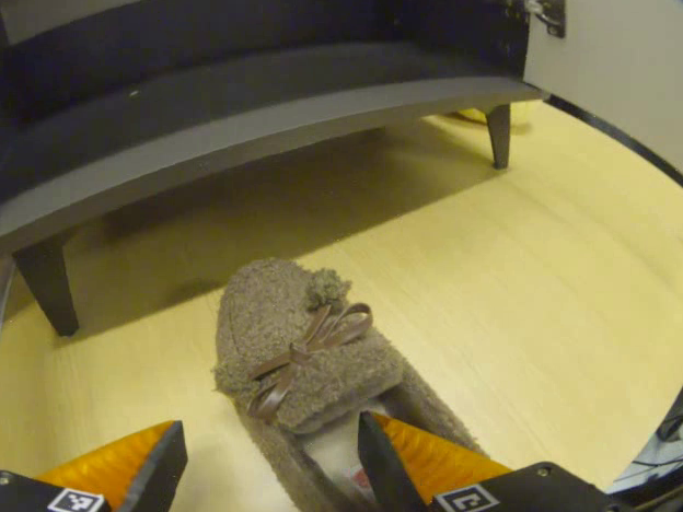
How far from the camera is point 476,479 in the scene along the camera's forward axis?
0.080m

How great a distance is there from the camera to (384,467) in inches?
4.06

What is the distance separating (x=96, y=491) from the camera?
5.9 cm

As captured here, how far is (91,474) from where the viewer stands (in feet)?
0.217

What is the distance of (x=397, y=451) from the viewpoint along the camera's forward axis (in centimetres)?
10.3
